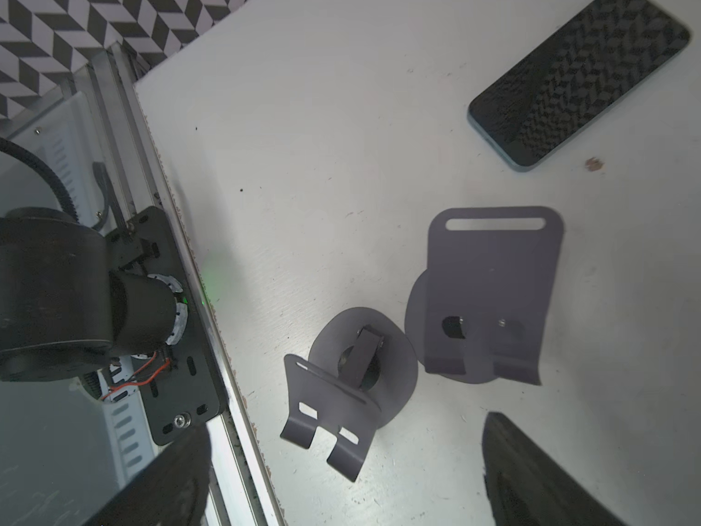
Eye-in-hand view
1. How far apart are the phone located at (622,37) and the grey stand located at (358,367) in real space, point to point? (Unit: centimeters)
Around 31.2 cm.
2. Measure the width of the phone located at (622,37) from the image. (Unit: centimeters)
Around 7.1 cm.
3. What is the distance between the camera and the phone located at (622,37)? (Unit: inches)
Around 9.4 in.
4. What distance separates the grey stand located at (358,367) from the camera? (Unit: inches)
Around 8.7 in.
